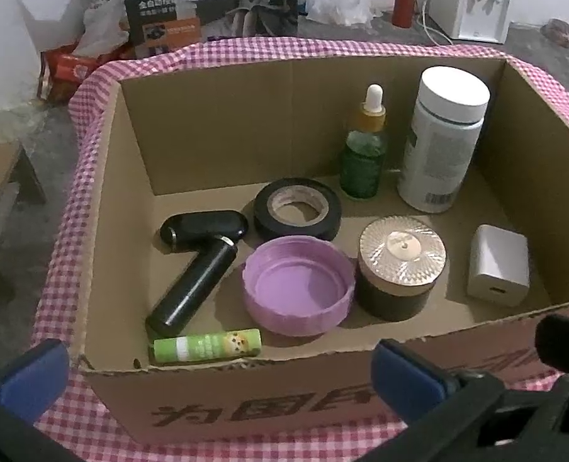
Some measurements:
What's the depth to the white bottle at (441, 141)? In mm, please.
322 mm

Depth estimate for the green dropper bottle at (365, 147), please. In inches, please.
13.7 in

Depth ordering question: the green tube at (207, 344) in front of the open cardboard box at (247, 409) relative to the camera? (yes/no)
no

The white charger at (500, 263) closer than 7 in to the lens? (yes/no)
no

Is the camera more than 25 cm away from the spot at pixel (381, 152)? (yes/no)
yes

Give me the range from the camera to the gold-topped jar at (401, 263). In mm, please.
290 mm

